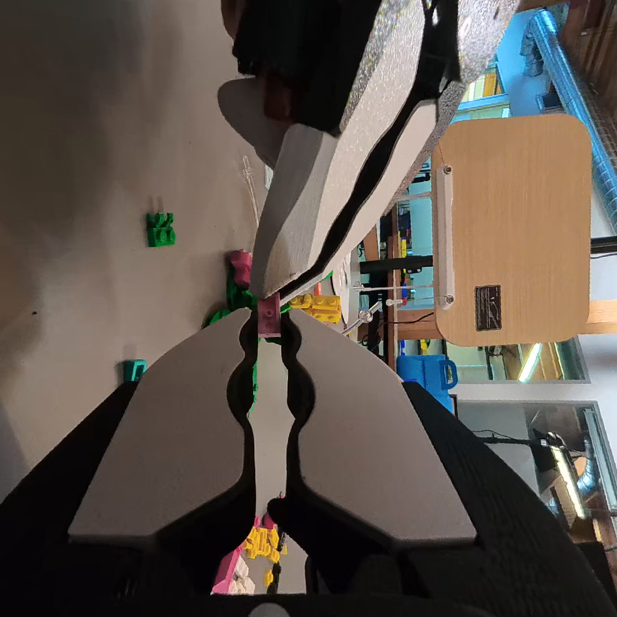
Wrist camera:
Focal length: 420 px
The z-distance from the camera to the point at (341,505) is 67 millimeters.
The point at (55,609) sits 50 millimeters from the camera.
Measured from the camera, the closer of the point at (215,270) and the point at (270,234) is the point at (270,234).
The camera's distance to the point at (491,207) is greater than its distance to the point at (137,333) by 516 millimeters.
